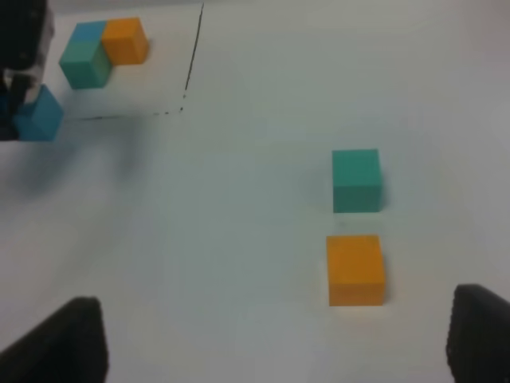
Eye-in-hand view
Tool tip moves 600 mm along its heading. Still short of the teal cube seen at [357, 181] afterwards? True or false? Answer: false
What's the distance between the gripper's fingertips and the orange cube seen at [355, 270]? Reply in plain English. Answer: Something like 239 mm.
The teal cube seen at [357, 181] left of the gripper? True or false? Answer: false
